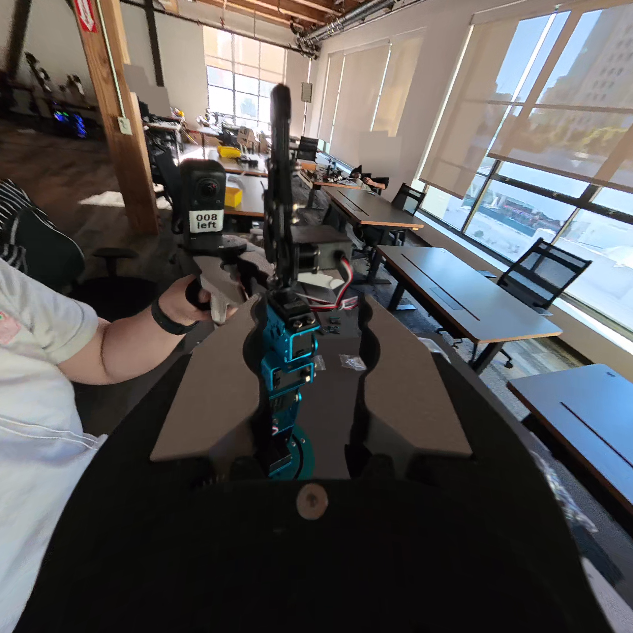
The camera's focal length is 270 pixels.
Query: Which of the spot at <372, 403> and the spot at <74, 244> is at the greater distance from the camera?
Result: the spot at <74, 244>
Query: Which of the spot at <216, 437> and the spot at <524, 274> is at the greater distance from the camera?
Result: the spot at <524, 274>
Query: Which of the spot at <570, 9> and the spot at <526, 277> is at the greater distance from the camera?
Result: the spot at <570, 9>
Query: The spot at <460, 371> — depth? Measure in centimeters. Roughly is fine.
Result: 66 cm
